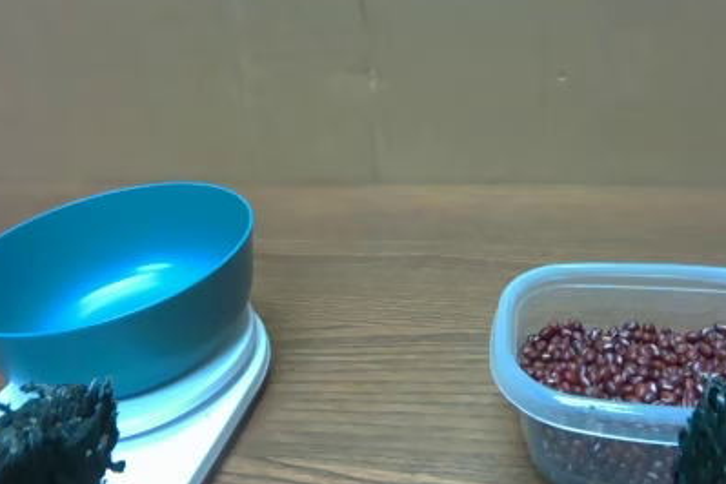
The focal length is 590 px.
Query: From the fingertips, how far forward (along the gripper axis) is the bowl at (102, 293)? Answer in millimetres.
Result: 264 mm.
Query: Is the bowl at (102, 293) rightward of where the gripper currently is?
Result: No.
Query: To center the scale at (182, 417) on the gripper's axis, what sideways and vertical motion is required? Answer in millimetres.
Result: Left by 122 mm, down by 168 mm.
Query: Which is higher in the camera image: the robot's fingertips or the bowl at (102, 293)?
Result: The bowl at (102, 293).
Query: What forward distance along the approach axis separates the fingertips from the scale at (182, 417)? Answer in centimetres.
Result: 16.7 cm.
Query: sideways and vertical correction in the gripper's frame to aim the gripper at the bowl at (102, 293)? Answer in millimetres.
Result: Left by 208 mm, down by 154 mm.
